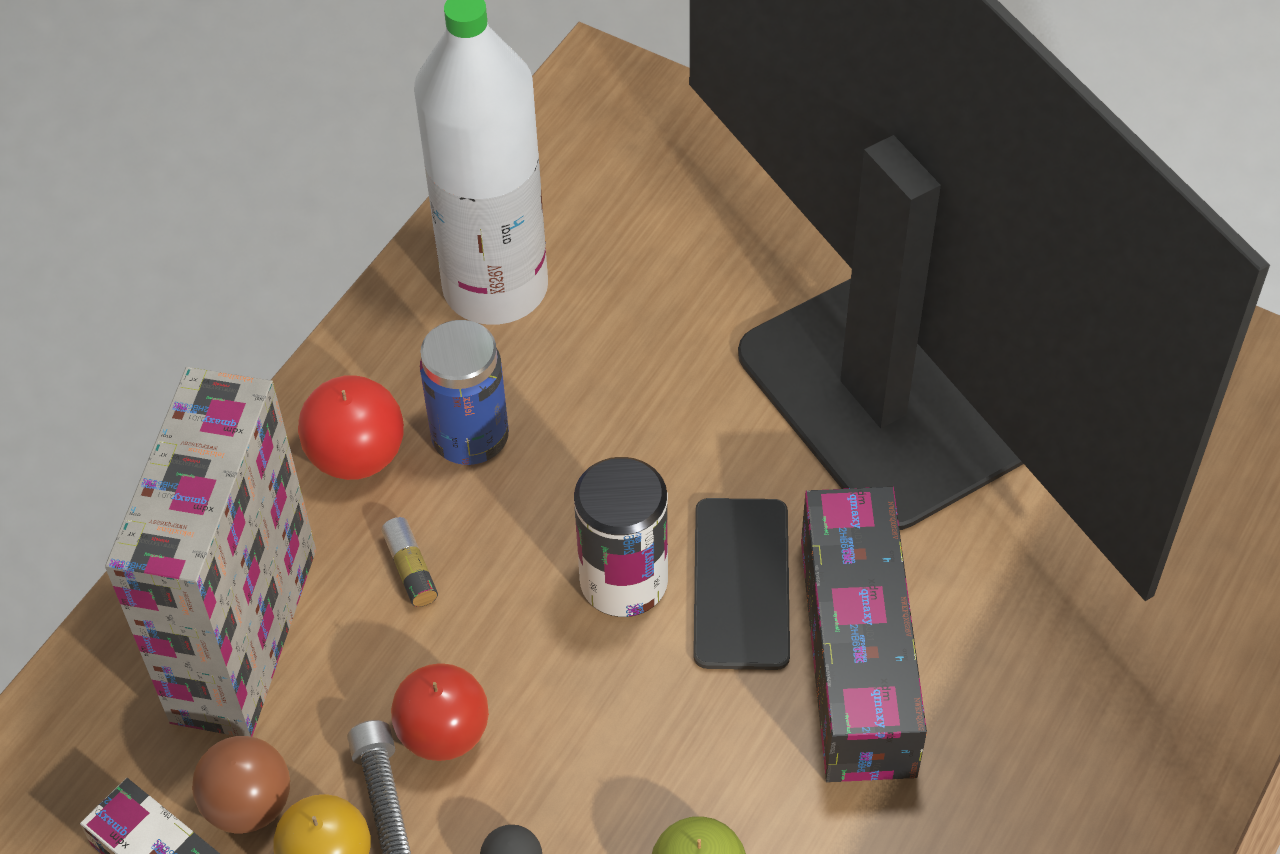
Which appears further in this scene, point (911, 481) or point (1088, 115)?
point (911, 481)

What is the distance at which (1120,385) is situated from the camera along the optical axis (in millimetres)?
1392

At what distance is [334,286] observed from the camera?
8.486ft

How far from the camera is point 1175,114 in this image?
2727 millimetres

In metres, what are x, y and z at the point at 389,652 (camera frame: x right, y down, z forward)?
(-0.184, 0.166, 1.595)

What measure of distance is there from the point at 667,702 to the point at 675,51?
141.3 centimetres

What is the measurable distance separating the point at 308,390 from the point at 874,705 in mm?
541

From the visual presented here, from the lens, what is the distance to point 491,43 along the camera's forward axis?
61.46 inches

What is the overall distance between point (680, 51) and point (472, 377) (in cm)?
129.9

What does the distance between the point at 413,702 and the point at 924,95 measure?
542mm

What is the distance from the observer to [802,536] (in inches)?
64.12

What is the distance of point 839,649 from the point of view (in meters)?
1.508

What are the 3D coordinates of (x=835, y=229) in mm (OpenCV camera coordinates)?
(150, -152, 1663)

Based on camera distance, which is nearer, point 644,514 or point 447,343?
point 644,514

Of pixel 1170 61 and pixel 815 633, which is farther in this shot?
pixel 1170 61

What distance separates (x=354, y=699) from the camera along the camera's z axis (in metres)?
1.573

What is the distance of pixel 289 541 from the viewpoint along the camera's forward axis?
5.153 feet
